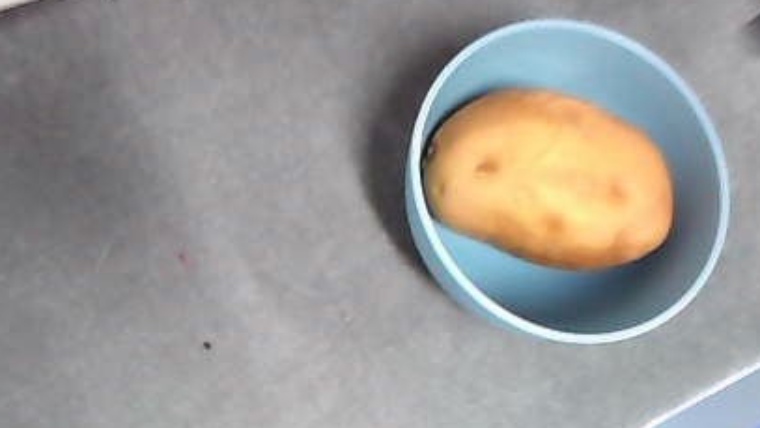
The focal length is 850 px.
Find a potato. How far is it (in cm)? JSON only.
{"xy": [533, 172], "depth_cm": 30.2}
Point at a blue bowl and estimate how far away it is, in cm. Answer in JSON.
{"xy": [587, 60], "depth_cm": 32.4}
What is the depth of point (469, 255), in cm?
34.8
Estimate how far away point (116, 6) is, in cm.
34.4
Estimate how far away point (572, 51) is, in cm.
32.2
